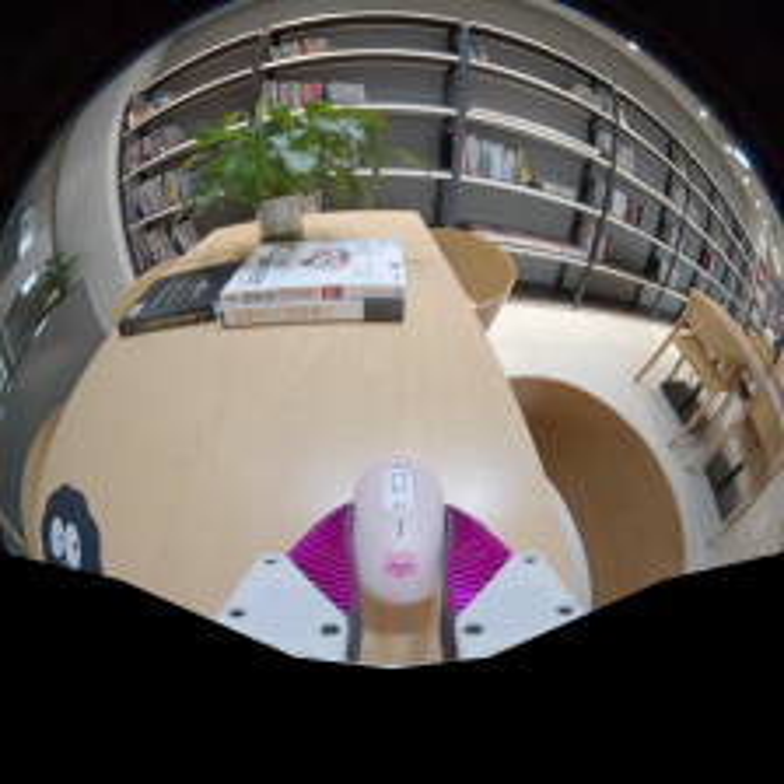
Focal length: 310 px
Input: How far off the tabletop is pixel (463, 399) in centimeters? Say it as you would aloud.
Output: Zero centimetres
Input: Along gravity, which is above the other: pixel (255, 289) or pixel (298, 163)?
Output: Pixel (298, 163)
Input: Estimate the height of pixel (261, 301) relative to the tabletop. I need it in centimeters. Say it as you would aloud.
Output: Four centimetres
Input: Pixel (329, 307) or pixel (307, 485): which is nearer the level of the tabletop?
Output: Pixel (307, 485)
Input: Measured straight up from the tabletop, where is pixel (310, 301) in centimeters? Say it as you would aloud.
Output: Three centimetres
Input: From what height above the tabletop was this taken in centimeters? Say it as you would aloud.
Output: Twenty-four centimetres
